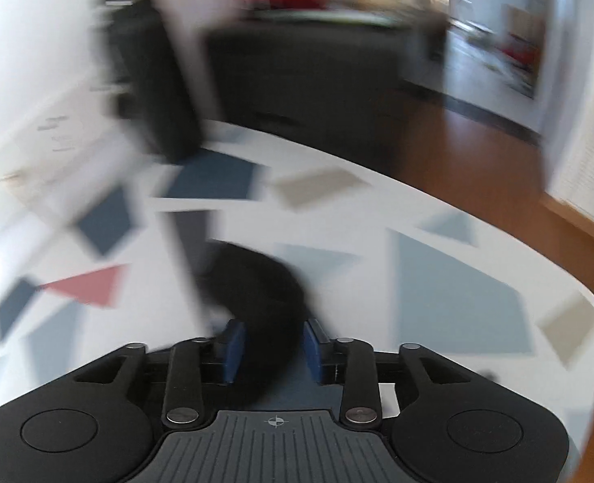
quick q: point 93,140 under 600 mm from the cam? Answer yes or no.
yes

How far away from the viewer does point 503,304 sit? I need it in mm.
204 mm

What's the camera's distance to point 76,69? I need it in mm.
255 mm

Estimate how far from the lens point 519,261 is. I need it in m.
0.226 m

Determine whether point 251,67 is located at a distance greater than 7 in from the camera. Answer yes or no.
yes

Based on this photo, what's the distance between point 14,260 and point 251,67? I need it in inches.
16.6 in

